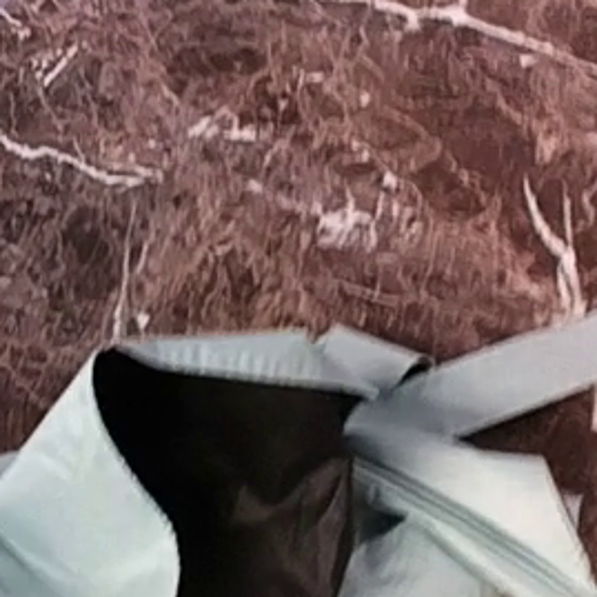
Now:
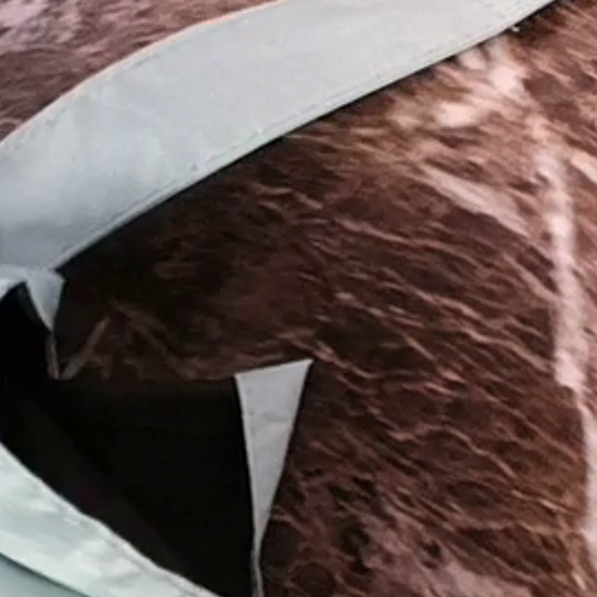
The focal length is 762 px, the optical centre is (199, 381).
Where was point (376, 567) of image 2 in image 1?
hidden
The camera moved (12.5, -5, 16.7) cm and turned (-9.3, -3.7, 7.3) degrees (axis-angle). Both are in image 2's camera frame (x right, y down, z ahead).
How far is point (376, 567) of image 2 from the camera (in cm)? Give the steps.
Match in image 1: hidden, so can't triangulate
Estimated depth ≈ 11.4 cm
